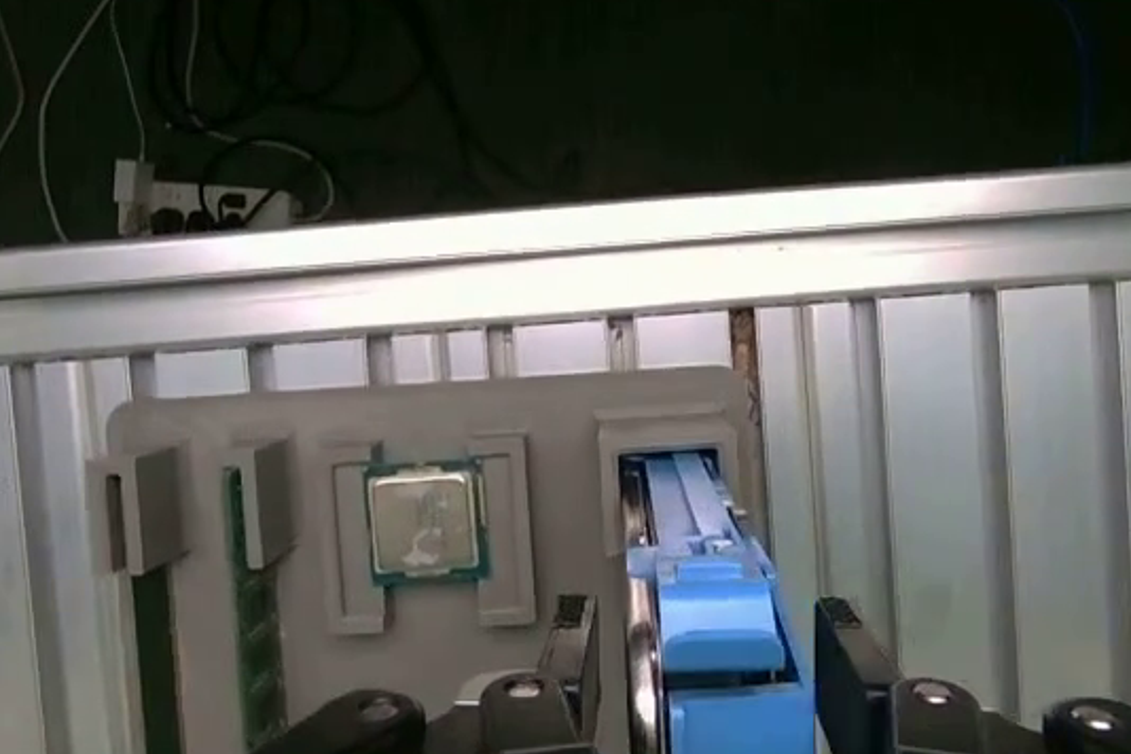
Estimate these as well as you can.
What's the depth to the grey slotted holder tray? roughly 268 millimeters
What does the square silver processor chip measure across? roughly 35 millimeters
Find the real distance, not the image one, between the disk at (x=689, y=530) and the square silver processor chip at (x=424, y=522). roughly 122 millimeters
